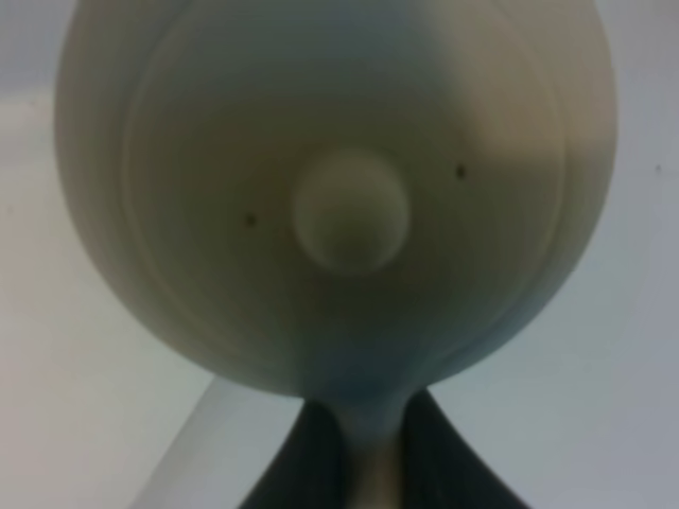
Q1. If I'm looking through this camera, how far away is the spot at x=351, y=478?
A1. 11.0 cm.

Q2. Looking at this photo, would you say the spot at x=423, y=444 is nearer to the camera than the spot at x=3, y=250?
A2. Yes.

Q3. how much deeper in the frame is the spot at x=9, y=36 than the spot at x=420, y=423
A3. 7.1 cm.

Q4. Estimate depth: the spot at x=154, y=481.
A4. 34.5 cm.

Q5. distance camera the spot at x=5, y=367
A5. 27.7 cm.

